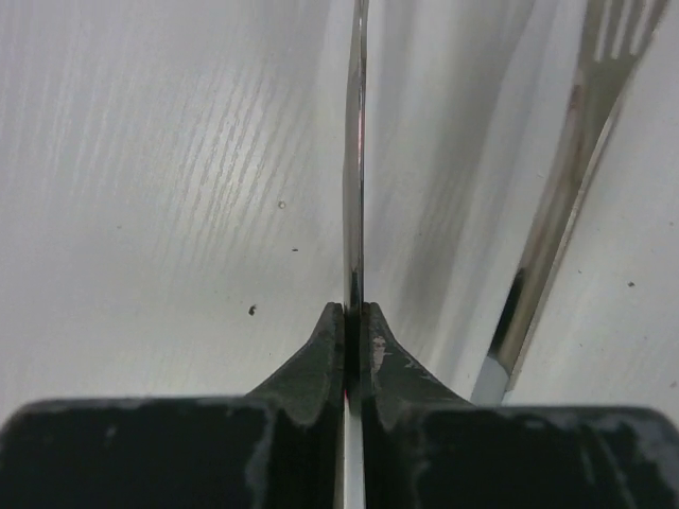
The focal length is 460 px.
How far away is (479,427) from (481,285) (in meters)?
0.135

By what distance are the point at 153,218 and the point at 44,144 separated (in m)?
0.042

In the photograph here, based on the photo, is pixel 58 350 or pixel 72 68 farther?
pixel 58 350

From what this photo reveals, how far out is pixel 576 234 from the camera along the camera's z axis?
6.14 inches

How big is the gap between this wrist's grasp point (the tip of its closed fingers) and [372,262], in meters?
0.021

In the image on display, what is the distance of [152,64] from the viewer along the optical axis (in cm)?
14.7

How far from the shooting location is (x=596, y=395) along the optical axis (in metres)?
0.171

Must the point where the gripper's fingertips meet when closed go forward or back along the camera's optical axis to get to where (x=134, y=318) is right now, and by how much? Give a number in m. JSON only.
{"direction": "forward", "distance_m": 0.020}

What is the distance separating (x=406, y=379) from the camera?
8.6 cm

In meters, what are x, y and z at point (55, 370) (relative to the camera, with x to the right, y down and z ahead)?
(-0.106, 0.044, 0.176)

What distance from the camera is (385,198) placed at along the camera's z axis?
0.509ft

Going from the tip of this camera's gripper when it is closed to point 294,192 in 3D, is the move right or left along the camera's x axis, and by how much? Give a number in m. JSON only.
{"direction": "left", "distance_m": 0.020}

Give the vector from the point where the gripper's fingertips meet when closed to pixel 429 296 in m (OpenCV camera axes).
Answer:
(0.027, -0.004, 0.014)

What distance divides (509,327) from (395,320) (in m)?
0.042

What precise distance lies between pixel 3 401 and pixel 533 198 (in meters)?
0.211

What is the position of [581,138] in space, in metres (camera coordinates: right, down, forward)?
(0.081, -0.039, 0.148)

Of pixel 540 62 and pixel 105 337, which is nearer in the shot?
pixel 540 62

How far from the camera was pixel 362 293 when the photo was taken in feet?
0.537

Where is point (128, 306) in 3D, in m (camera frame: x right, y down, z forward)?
(-0.076, 0.019, 0.168)

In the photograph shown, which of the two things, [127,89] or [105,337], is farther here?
[105,337]

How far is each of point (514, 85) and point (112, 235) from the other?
144 mm

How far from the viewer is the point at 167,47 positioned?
146 mm

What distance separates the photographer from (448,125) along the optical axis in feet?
0.487

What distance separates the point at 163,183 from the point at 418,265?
3.59 inches

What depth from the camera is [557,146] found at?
14.9 cm
